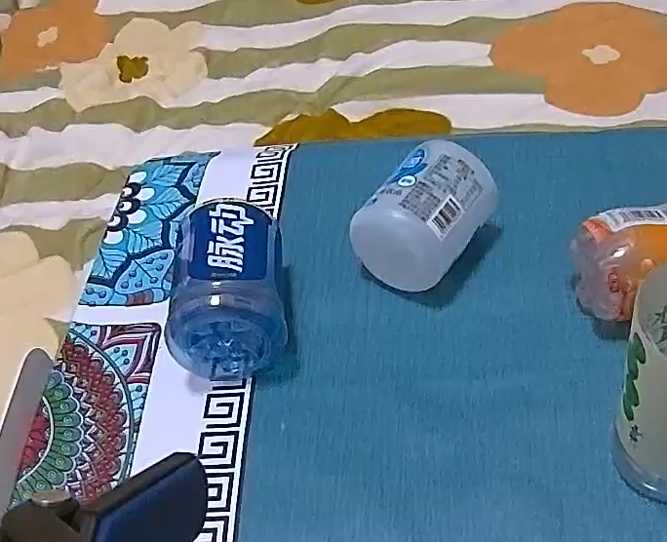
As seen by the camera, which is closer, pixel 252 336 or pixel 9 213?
pixel 252 336

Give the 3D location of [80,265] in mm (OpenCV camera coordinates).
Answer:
(-280, -7, 769)

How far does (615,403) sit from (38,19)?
1289mm

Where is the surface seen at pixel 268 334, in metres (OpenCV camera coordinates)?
(-0.034, 0.033, 0.381)

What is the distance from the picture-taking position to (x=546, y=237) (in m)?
0.44

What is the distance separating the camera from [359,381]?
389mm

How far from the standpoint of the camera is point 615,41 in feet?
2.97

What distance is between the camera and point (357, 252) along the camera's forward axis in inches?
16.80

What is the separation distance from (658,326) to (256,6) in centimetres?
99.2

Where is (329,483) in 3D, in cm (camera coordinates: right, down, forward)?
(-0.4, 10.4, 35.0)

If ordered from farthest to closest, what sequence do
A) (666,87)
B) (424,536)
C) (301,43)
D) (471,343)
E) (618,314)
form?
(301,43) → (666,87) → (471,343) → (618,314) → (424,536)

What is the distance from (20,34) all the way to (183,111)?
1.745 feet

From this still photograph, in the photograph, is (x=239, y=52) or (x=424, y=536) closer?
(x=424, y=536)

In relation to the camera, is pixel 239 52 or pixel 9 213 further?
pixel 239 52

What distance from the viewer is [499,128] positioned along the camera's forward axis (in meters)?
0.83

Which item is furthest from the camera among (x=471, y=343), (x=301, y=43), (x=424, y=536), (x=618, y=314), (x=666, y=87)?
(x=301, y=43)

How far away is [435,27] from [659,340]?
0.80 metres

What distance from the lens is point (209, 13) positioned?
1140 mm

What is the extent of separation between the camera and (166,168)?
0.55 meters

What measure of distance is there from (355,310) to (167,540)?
0.30 m

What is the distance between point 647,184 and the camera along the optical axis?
457 millimetres

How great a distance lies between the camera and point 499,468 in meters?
0.34

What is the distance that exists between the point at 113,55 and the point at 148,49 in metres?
0.06
